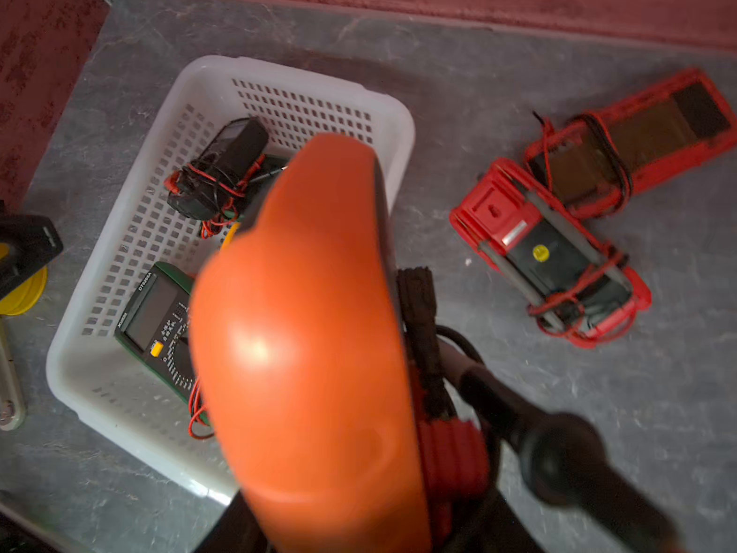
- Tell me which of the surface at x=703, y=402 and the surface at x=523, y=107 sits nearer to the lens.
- The surface at x=703, y=402
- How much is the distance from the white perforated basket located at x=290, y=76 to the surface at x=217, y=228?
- Approx. 18.1 cm
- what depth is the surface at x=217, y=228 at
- Approx. 37.7 cm
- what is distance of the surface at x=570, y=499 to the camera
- Approx. 6.6 cm
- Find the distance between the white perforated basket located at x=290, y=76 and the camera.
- Approx. 30.5 cm
